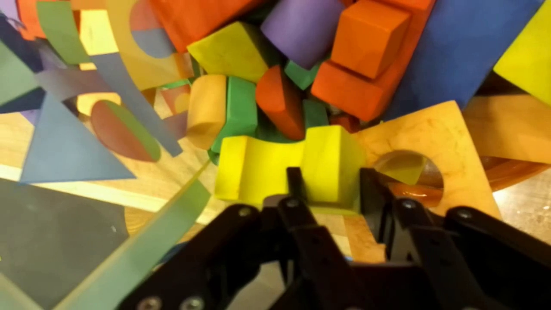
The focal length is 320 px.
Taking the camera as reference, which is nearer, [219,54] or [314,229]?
[314,229]

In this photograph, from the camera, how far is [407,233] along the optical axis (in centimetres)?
10.2

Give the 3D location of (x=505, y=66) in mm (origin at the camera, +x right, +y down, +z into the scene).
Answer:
(113, -44, 156)

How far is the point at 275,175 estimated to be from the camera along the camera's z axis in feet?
0.579

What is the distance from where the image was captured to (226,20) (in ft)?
0.575

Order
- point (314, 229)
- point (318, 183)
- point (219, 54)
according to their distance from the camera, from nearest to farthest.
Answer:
1. point (314, 229)
2. point (318, 183)
3. point (219, 54)

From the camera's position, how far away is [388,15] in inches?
5.73

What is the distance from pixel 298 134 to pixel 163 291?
0.138 metres

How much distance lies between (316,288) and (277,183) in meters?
0.101

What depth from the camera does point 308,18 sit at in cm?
16.5

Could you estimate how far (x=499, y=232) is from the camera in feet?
0.354

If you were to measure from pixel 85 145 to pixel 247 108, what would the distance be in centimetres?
9.3

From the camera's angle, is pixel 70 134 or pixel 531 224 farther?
pixel 531 224

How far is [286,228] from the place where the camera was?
0.107 m

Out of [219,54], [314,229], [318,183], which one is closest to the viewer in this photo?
[314,229]

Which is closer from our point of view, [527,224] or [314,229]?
[314,229]

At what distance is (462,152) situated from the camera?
6.17 inches

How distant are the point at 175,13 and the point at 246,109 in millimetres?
68

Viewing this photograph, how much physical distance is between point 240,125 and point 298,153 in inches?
1.60

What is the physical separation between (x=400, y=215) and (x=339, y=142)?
5.0 centimetres

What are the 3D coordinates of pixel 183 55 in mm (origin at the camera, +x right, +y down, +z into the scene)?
(-60, -64, 203)

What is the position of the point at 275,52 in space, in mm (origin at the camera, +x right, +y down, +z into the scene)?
(0, -65, 201)

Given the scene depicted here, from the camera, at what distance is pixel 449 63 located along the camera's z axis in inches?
6.52
